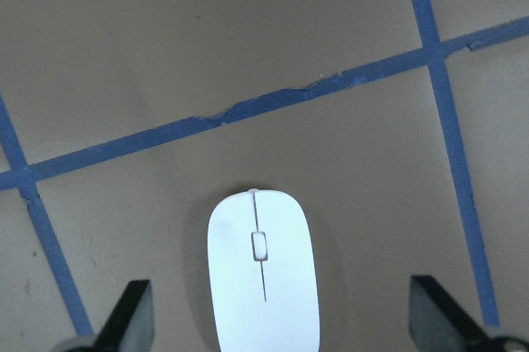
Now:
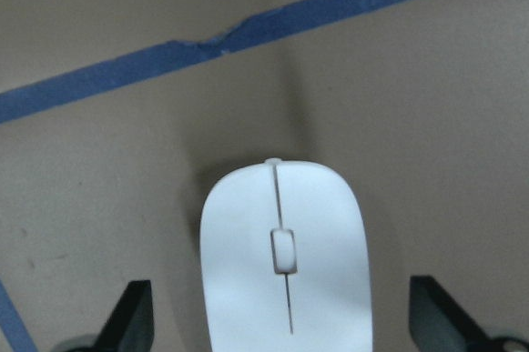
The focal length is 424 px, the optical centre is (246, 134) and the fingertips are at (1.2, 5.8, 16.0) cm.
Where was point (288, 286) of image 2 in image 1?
[262, 268]
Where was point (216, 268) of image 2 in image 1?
[217, 260]
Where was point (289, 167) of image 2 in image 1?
[263, 194]
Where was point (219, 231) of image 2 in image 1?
[219, 234]
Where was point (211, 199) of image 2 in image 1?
[214, 215]
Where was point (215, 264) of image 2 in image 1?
[216, 257]
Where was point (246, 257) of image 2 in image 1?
[235, 252]
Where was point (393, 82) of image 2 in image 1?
[326, 141]
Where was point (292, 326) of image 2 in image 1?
[266, 296]
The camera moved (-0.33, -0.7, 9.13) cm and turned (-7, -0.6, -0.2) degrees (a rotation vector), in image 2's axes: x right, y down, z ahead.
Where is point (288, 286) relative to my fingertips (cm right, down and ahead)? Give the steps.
Same point in image 1: (262, 268)
Lens distortion: small
Without the rotation = (262, 268) rotated by (7, 0.6, 0.2) degrees = (266, 213)
Shift in y = 213 - 286 = -73 px
Pixels from centre = 213 - 134 = 79 px
Depth = (focal length * move down - pixels from centre * move ahead) / shift = (424 * (-0.7) - 79 * 9.13) / (-73) = (-296.8 - 721.27) / (-73) = -1018.07 / (-73) = 13.9 cm
Right of the camera = (x - centre x) * depth / focal length = (288 - 246) * 13.9 / 424 = 1.4 cm
Down from the camera = (y - centre y) * depth / focal length = (286 - 134) * 13.9 / 424 = 5.0 cm
Offset = (right, down, depth) - fingertips = (1.4, 5.0, 13.9) - (1.2, 5.8, 16.0) = (0.2, -0.8, -2.1) cm
Would the fingertips close on that exact spot? yes
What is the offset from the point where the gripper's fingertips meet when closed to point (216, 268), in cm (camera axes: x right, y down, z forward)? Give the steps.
Same point in image 1: (217, 260)
Lens distortion: small
Without the rotation = (217, 260) rotated by (7, 0.6, 0.2) degrees = (222, 205)
Shift in y = 205 - 268 = -63 px
Pixels from centre = 205 - 134 = 71 px
Depth = (focal length * move down - pixels from centre * move ahead) / shift = (424 * (-0.7) - 71 * 9.13) / (-63) = (-296.8 - 648.23) / (-63) = -945.03 / (-63) = 15.0 cm
Right of the camera = (x - centre x) * depth / focal length = (216 - 246) * 15.0 / 424 = -1.1 cm
Down from the camera = (y - centre y) * depth / focal length = (268 - 134) * 15.0 / 424 = 4.7 cm
Offset = (right, down, depth) - fingertips = (-1.1, 4.7, 15.0) - (1.2, 5.8, 16.0) = (-2.3, -1.1, -1.0) cm
Would the fingertips close on that exact spot? maybe
